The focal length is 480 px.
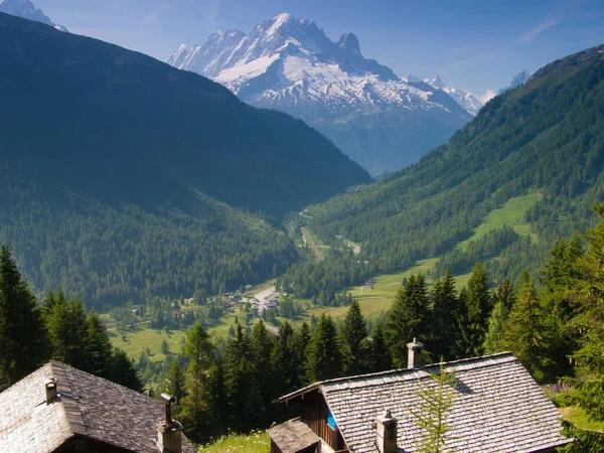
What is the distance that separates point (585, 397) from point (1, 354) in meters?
41.2

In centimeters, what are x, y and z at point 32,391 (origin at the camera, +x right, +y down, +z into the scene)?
(-1305, 798, 2312)

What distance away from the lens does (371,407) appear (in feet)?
75.7

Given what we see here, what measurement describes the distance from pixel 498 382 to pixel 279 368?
38.4m

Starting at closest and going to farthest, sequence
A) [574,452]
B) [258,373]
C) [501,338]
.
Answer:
[574,452] < [501,338] < [258,373]

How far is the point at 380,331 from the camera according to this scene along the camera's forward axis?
61.4 meters

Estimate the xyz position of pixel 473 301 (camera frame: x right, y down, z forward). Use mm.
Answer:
(20877, 9122, 58031)

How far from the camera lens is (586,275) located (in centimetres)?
3503

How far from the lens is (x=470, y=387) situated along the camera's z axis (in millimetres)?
24859

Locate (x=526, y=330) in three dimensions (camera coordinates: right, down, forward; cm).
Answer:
(2025, 938, 4294)

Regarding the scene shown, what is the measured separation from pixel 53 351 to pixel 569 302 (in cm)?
4960

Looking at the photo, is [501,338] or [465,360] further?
[501,338]

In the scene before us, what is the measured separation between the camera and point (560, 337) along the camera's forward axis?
44500 mm

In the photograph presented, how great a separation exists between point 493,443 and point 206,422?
36214mm

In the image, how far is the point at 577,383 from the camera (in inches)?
783

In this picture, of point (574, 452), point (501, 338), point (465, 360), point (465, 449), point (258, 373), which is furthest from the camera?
point (258, 373)

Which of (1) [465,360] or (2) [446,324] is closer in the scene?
(1) [465,360]

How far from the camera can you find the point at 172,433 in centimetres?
1942

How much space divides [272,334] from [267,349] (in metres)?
13.4

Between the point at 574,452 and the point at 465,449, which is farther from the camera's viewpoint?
the point at 465,449

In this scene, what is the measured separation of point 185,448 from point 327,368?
119 feet

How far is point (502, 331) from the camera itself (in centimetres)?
4919

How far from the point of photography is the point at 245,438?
35.3 meters
